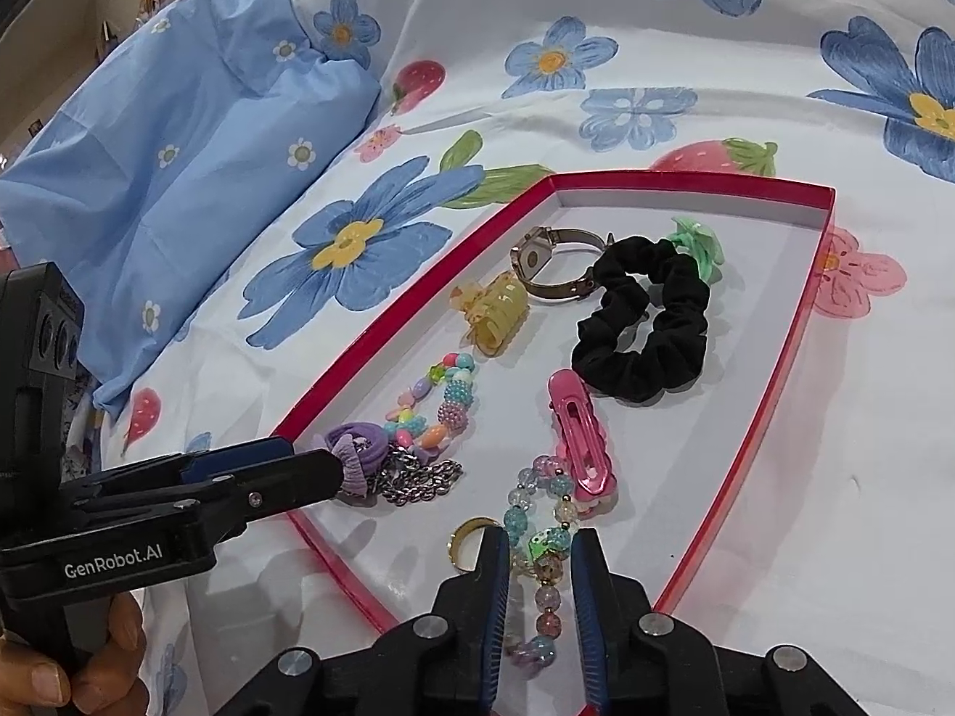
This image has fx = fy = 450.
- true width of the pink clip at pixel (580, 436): 0.02 m.
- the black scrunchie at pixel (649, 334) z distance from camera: 0.18 m.
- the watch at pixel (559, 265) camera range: 0.26 m.
